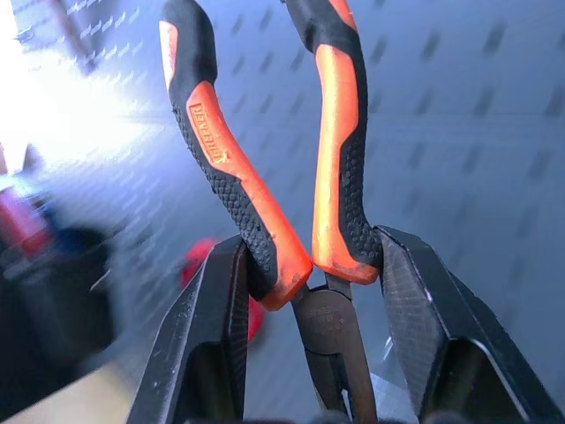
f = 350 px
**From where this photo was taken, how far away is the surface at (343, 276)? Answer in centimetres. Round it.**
8 cm

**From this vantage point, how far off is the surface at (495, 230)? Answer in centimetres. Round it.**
13 cm

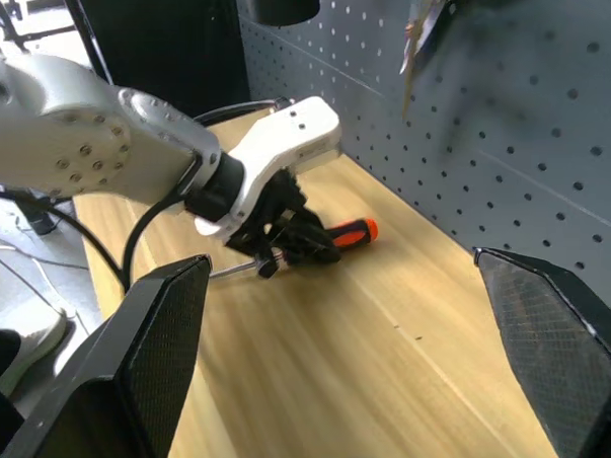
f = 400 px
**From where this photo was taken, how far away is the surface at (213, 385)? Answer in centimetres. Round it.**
28 cm

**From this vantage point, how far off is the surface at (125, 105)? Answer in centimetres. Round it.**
21 cm

